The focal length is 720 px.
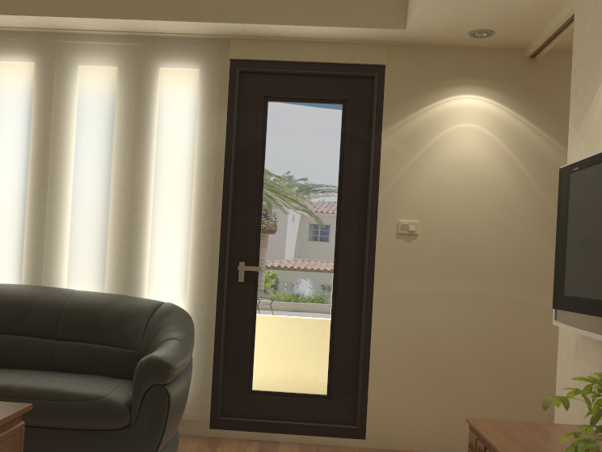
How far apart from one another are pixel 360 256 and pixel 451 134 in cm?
97

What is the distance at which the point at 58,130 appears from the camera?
4691 mm

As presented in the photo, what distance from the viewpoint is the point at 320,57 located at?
185 inches

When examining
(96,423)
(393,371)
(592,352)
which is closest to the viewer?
(592,352)

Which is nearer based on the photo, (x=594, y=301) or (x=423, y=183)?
(x=594, y=301)

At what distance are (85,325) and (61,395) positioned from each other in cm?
68

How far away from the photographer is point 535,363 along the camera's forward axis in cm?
459

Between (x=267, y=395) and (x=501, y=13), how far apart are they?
2702 mm

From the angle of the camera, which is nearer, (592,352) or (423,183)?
(592,352)

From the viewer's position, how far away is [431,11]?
4.09 meters

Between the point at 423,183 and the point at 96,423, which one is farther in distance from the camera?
the point at 423,183

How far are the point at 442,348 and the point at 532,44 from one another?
6.44ft

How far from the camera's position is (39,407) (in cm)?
355

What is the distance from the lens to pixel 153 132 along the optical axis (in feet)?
15.4

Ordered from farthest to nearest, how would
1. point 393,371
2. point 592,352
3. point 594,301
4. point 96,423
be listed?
1. point 393,371
2. point 96,423
3. point 592,352
4. point 594,301

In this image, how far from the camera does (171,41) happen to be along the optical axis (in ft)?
15.5

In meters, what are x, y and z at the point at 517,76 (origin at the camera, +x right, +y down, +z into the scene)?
(1.38, -0.95, 4.69)

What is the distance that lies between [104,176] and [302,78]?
1.45 metres

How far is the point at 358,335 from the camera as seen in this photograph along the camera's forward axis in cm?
463

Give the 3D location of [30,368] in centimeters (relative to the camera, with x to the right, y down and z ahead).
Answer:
(-160, 84, 416)

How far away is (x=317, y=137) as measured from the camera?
15.5 feet

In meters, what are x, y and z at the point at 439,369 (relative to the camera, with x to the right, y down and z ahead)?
(0.89, 0.92, 4.59)

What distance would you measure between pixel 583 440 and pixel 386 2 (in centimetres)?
309
